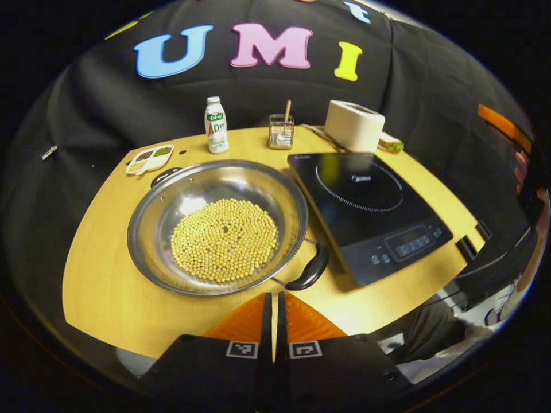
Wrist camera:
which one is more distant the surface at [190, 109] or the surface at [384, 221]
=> The surface at [190, 109]
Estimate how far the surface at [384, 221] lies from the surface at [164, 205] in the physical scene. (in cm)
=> Approx. 38.7 cm
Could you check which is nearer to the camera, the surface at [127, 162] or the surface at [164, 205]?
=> The surface at [164, 205]
